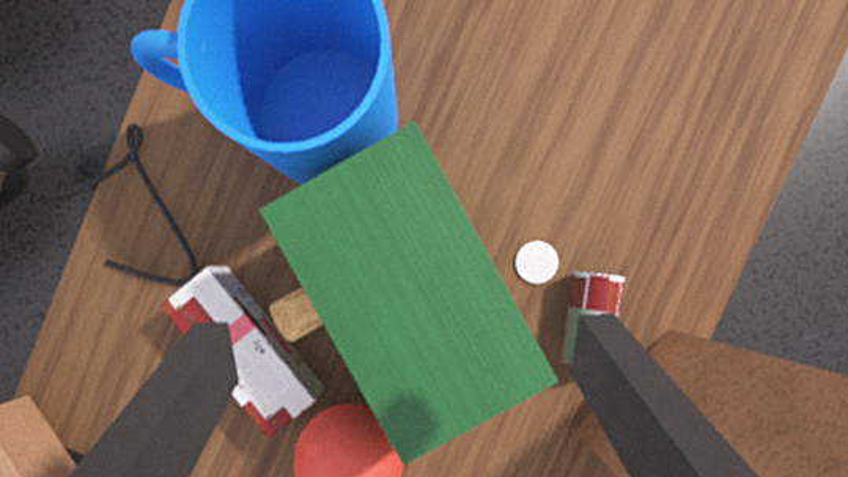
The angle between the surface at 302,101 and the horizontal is 0 degrees.
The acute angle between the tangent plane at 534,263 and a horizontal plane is 0 degrees.
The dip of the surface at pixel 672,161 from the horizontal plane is 0 degrees.
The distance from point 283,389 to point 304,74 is 0.173 m.
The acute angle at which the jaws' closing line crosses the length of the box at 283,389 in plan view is 53 degrees.
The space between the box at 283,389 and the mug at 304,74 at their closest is 0.063 m.
